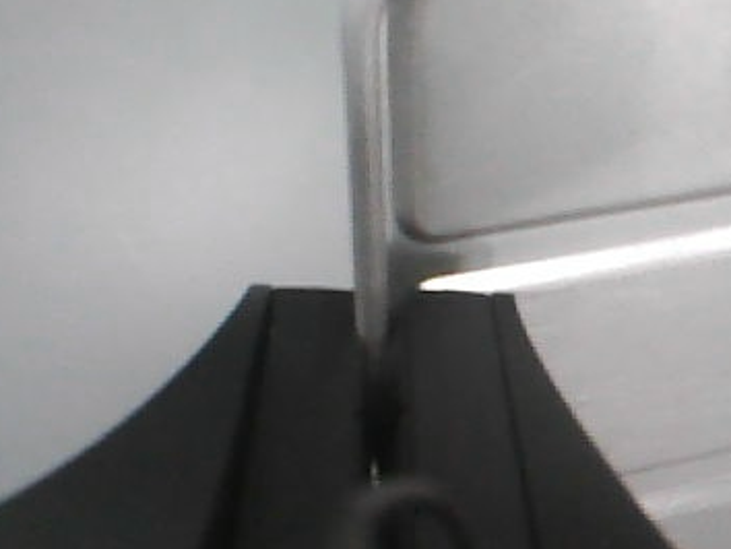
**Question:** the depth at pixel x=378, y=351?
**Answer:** 4.3 in

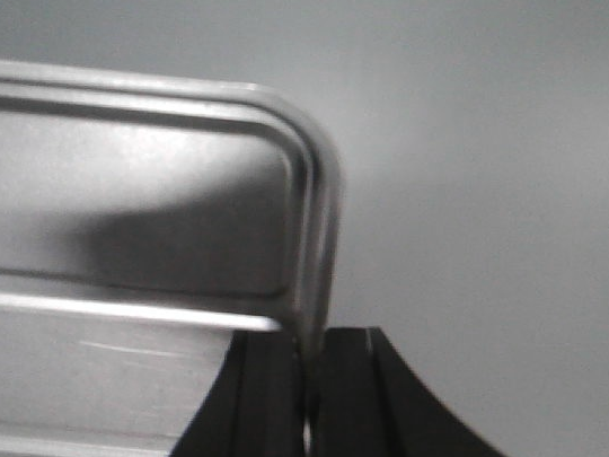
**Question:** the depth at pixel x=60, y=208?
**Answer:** 4.7 in

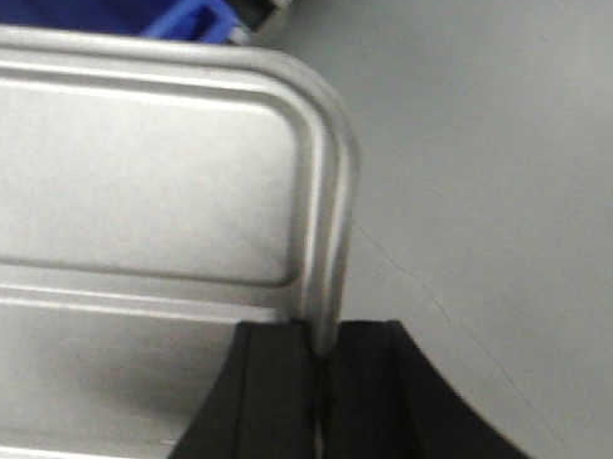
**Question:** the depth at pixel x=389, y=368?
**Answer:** 3.8 in

